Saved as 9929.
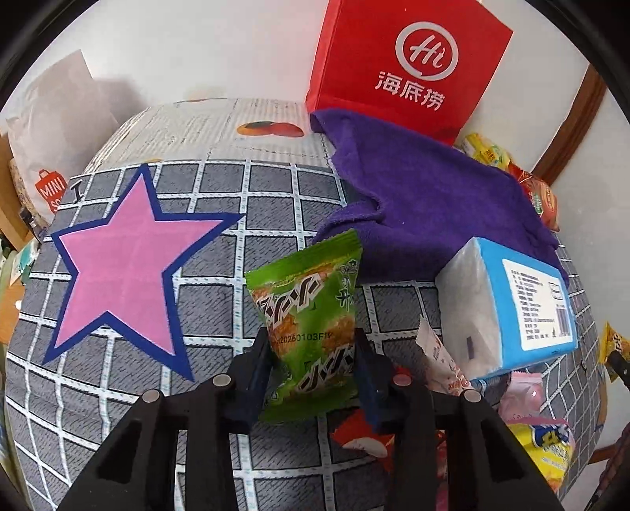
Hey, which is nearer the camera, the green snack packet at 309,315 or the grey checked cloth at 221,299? the green snack packet
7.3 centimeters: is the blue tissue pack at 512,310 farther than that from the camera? yes
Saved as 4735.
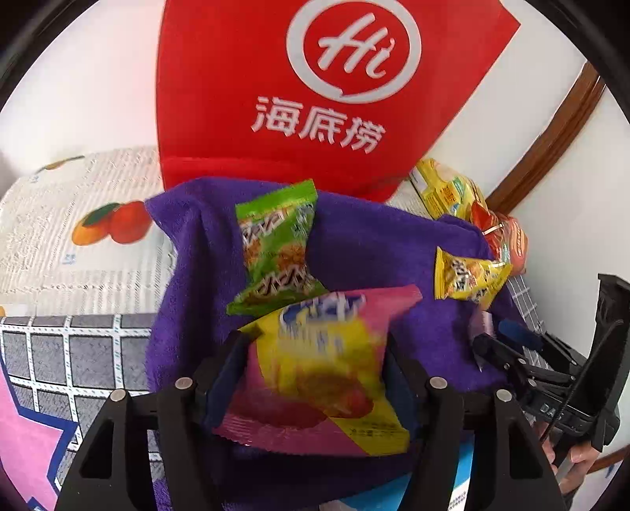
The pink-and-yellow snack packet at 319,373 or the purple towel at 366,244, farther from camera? the purple towel
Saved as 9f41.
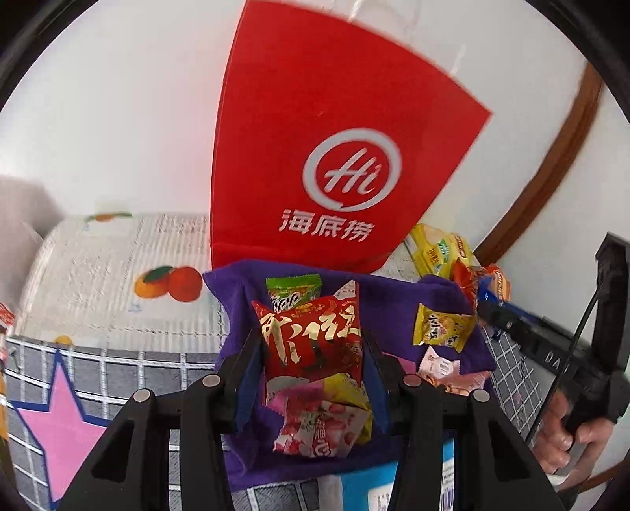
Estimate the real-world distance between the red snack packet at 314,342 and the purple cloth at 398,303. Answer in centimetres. 24.0 centimeters
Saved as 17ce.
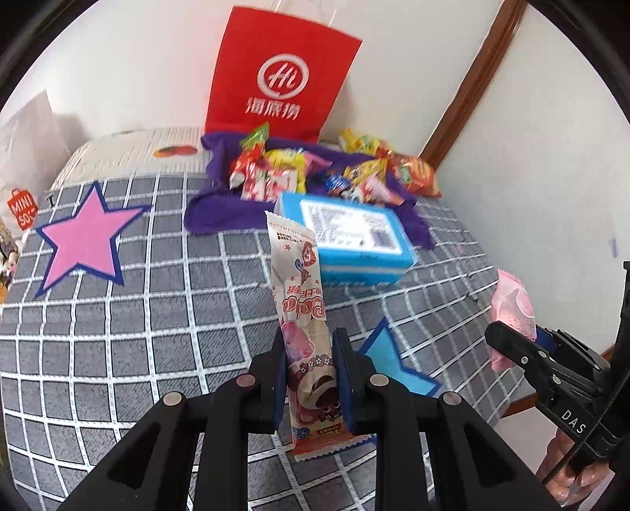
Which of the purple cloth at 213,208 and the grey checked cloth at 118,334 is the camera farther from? the purple cloth
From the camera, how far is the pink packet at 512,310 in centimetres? 13.0 centimeters
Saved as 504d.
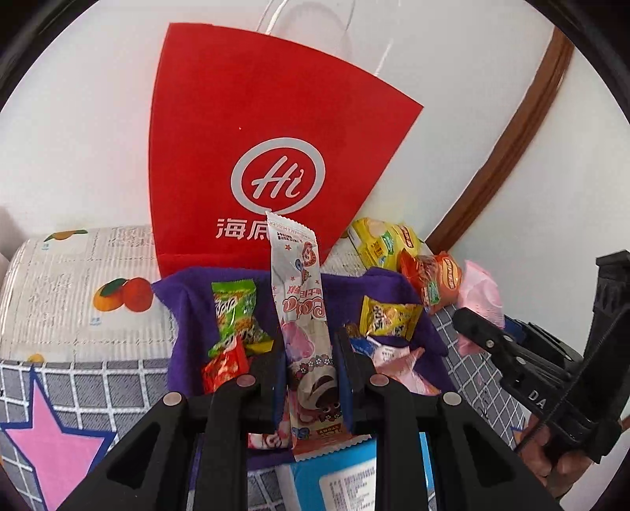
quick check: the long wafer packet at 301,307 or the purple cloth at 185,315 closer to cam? the long wafer packet
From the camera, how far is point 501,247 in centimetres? 50.3 centimeters
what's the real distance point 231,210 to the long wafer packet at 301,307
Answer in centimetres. 14.6 centimeters
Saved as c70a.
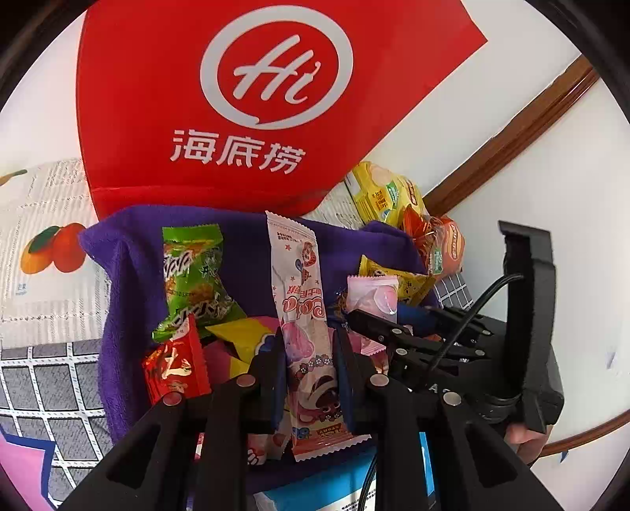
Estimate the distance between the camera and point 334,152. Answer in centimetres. 17.4 centimeters
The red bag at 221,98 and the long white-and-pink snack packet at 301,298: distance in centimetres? 11.7 centimeters
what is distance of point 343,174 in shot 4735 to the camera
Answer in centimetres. 19.1 centimeters
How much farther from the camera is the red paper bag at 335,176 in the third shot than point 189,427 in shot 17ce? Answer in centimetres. 12.7 centimeters
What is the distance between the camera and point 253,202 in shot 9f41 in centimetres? 19.8 centimeters
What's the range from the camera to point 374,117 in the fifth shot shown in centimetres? 17.2 centimeters
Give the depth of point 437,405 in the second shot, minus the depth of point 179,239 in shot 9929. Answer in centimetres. -9.3 centimeters
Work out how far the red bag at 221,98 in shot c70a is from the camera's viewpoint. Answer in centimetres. 10.0 centimeters
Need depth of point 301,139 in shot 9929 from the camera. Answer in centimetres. 25.3 centimeters
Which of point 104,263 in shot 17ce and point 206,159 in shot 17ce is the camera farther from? point 206,159 in shot 17ce
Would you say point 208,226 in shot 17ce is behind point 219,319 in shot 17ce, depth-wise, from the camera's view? yes
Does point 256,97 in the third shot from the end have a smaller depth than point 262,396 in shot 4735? no
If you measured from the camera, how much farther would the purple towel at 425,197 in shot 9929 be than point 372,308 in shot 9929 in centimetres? 7.7 centimeters
